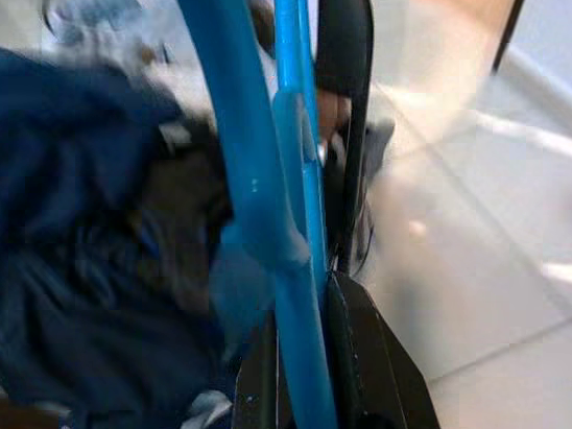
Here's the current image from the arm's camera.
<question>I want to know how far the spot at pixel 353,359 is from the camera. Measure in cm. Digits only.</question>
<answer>7.2</answer>
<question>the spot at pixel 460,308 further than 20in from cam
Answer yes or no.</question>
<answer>yes</answer>
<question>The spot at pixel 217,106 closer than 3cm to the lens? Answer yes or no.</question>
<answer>no</answer>
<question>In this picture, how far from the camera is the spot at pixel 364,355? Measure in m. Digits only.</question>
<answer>0.072</answer>
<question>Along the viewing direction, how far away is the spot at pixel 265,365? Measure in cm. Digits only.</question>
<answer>7.6</answer>
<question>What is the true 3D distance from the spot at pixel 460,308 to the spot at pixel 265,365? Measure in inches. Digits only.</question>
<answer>35.9</answer>
